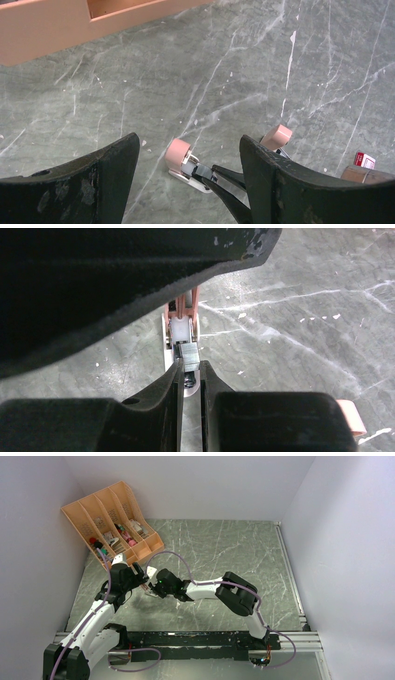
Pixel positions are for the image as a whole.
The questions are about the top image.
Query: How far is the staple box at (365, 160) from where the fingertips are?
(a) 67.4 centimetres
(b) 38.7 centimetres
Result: (b) 38.7 centimetres
